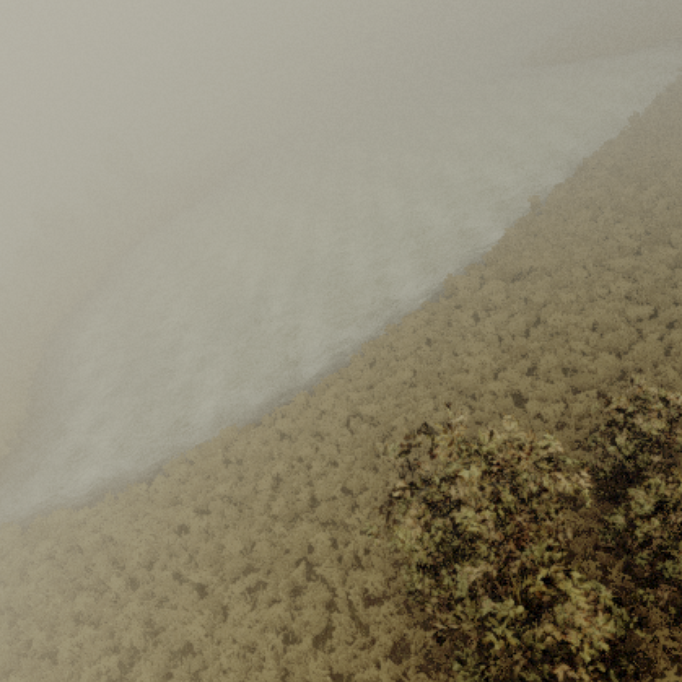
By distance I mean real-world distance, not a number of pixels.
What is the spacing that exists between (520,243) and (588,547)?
14645 millimetres

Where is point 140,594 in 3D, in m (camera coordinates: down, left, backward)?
(6.75, 5.32, -14.51)

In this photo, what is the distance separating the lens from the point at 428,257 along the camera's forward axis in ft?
83.4

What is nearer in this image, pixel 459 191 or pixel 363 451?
pixel 363 451

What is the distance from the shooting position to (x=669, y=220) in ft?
63.5

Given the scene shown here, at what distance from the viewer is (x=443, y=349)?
1814 cm

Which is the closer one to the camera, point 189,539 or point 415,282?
point 189,539

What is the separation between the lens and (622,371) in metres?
14.7

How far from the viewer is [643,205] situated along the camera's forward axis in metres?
21.0

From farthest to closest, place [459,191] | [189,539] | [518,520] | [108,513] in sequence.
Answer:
[459,191] > [108,513] > [189,539] > [518,520]

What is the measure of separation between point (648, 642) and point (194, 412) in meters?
17.1

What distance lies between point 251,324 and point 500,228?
13.2 metres

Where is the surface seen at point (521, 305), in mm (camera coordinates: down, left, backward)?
(-1327, -6527, -18407)

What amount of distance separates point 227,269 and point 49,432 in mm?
14549

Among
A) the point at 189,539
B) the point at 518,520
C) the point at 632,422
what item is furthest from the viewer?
the point at 189,539

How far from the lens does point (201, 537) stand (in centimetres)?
1519

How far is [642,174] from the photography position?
899 inches

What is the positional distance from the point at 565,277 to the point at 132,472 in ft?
57.5

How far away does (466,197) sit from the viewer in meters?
30.1

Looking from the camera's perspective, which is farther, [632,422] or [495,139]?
[495,139]

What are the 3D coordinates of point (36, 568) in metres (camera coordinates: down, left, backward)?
(6.96, 9.33, -16.80)
